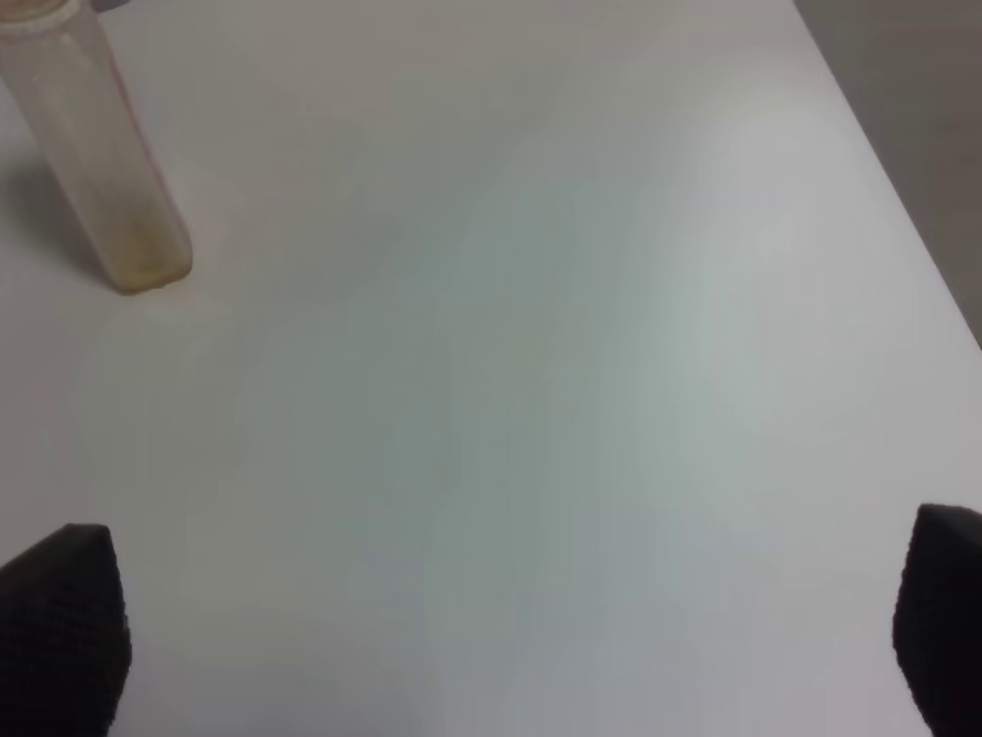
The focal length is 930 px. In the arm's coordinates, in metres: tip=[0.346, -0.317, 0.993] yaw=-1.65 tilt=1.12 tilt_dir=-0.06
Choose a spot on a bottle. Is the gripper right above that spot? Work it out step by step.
Bottle: at (100, 146)
Where the gripper would land: below the image
Offset right in the image ~ -0.162 m
Offset up in the image ~ 0.273 m
Image right, in the arm's axes = (cos(yaw), sin(yaw)) = (cos(-1.65), sin(-1.65)) = (-0.079, -0.997)
Image up, in the arm's axes = (-sin(yaw), cos(yaw)) = (0.997, -0.079)
Move = offset right * image right + offset up * image up = -0.162 * (-0.079, -0.997) + 0.273 * (0.997, -0.079) = (0.285, 0.140) m
New position = tip + move = (0.346, -0.317) + (0.285, 0.140) = (0.631, -0.177) m
Distance to move = sqrt(0.285**2 + 0.140**2) = 0.318 m
Lined up (within 0.02 m)? 0.318 >= 0.02, so no
